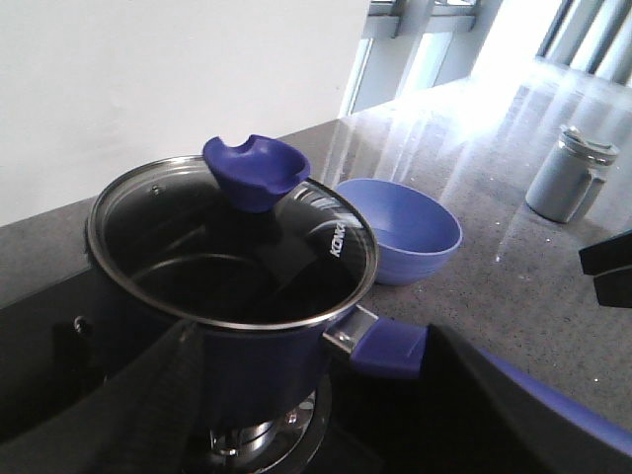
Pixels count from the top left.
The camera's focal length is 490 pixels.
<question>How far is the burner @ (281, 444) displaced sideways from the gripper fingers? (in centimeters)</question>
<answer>2.1cm left</answer>
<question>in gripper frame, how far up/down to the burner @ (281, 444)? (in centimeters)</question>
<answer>18.6cm down</answer>
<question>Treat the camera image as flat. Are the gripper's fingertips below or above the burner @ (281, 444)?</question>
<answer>above</answer>
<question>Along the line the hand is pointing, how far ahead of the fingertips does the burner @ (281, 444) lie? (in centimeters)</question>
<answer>15.8cm</answer>
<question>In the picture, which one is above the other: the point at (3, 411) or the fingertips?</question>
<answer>the fingertips</answer>
